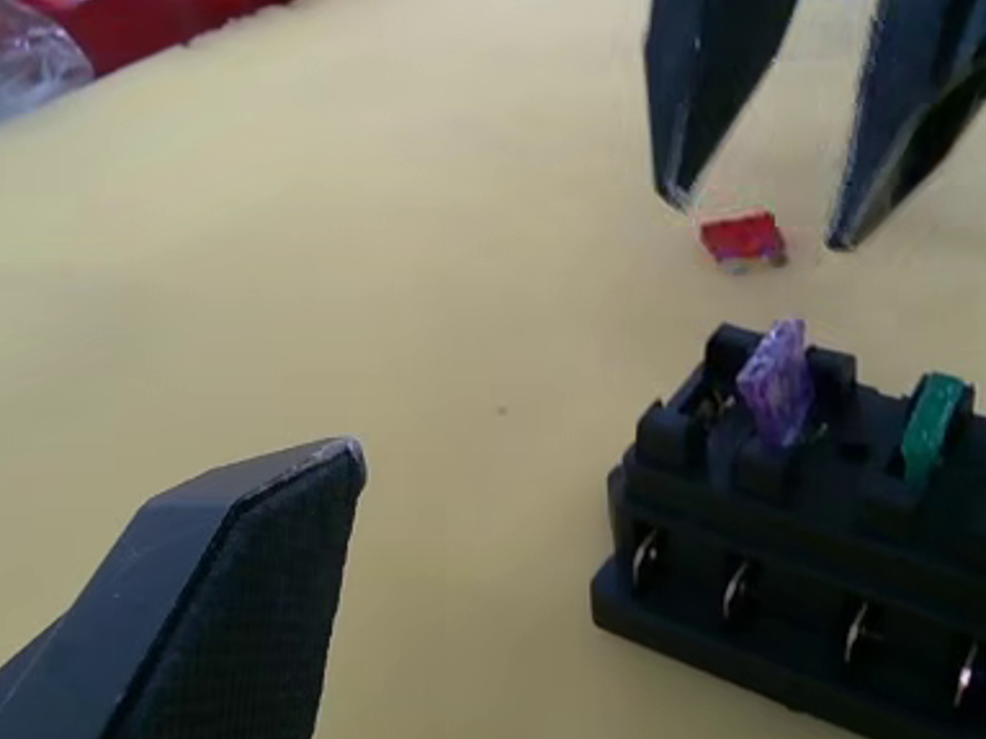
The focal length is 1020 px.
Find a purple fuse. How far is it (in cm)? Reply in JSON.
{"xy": [773, 384], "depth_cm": 14.4}
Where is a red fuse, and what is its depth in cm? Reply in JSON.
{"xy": [750, 238], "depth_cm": 24.7}
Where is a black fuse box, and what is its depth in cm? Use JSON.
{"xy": [904, 611], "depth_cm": 13.5}
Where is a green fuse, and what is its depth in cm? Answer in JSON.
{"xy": [938, 397], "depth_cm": 14.0}
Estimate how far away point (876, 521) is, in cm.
13.5
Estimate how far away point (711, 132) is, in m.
0.149
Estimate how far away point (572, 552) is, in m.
0.176
